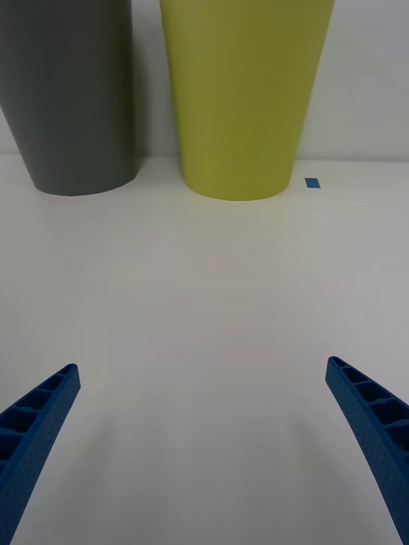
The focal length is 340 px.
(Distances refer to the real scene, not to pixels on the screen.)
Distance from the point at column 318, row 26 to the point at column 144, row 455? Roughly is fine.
The distance of the point at column 144, row 455 from the point at column 318, row 26 is about 16 in.
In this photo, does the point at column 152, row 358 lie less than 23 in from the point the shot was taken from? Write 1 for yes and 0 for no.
1
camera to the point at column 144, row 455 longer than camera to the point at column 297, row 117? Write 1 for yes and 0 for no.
0
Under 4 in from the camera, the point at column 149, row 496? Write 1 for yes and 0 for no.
0
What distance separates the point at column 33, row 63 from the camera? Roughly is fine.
The depth of the point at column 33, row 63 is 14 in.
